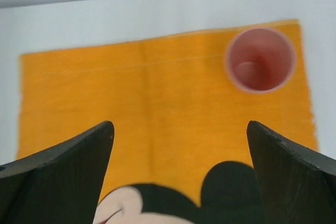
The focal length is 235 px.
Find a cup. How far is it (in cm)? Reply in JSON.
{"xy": [260, 61], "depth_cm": 40.8}
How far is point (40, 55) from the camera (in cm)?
49.0
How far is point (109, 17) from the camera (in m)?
0.481
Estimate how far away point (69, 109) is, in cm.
46.4
